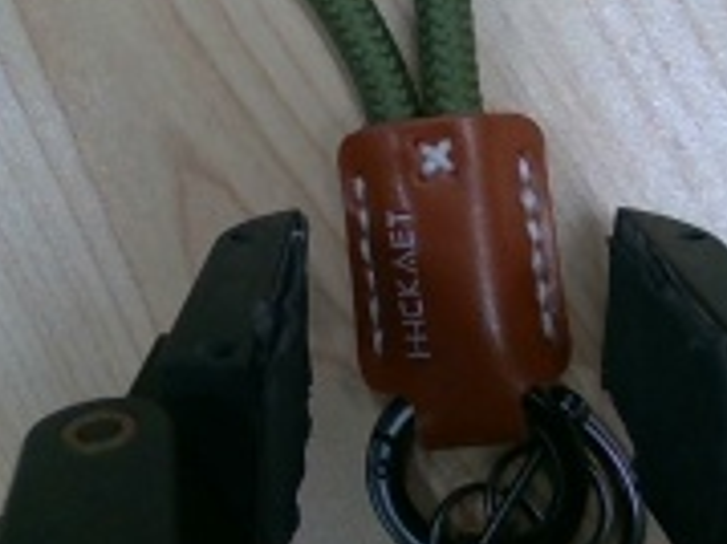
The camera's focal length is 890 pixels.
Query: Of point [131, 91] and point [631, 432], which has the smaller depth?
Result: Point [631, 432].
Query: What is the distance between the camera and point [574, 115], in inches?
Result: 4.4 in.
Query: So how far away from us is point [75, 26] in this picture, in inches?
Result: 4.7 in.
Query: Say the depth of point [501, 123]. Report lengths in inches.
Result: 4.0 in.
